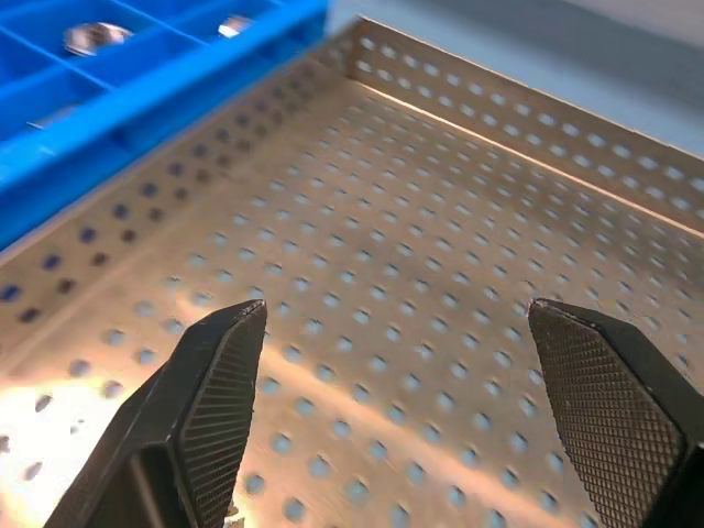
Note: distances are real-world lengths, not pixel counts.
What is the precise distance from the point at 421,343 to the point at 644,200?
20.1 cm

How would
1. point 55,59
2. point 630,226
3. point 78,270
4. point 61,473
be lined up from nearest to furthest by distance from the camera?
point 61,473 < point 78,270 < point 55,59 < point 630,226

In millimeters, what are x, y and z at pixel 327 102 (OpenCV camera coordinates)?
(-14, -108, 295)

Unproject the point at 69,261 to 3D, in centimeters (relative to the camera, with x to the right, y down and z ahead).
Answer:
(-11.1, -0.1, 17.2)

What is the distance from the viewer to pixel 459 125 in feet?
1.00

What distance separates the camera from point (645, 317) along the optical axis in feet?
0.76

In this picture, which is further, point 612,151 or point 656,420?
point 612,151

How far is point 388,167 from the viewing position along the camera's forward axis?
0.876ft

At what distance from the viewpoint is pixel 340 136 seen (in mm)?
276

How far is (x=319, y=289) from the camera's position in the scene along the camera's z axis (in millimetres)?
206

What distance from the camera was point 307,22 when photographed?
0.870 ft

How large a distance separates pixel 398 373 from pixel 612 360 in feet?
0.40

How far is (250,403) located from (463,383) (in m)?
0.13

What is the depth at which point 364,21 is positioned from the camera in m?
0.30

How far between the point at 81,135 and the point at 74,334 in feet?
0.26

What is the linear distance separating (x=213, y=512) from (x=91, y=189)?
0.519 ft

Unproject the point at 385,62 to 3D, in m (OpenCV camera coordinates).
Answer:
(0.028, -0.146, 0.316)

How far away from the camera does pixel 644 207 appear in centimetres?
28.5

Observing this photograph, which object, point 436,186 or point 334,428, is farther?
point 436,186

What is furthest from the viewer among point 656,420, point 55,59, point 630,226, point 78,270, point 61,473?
point 630,226

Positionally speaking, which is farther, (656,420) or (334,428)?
(334,428)

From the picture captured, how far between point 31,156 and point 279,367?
0.12 meters

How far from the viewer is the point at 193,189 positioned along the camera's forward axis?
22.0 centimetres
